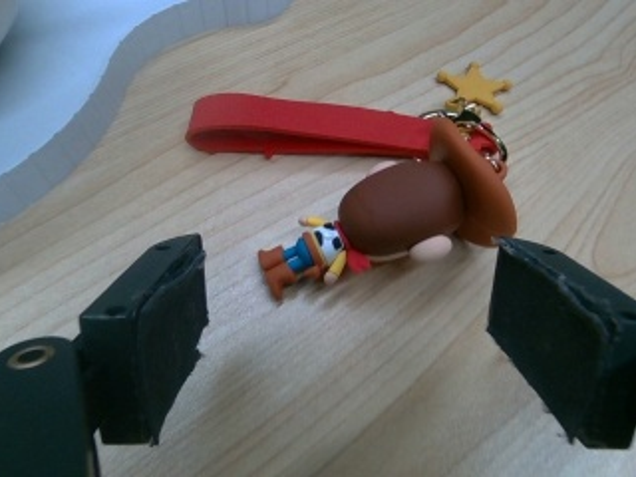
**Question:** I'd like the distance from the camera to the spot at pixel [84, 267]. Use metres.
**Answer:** 0.129 m

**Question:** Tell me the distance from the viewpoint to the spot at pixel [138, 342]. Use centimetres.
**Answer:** 6.5 cm

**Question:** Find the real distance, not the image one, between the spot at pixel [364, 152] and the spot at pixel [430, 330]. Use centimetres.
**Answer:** 6.7 cm

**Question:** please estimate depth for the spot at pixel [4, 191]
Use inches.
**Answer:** 5.1 in

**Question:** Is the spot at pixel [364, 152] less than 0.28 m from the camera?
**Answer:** Yes

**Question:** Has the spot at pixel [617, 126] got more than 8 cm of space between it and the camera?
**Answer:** Yes

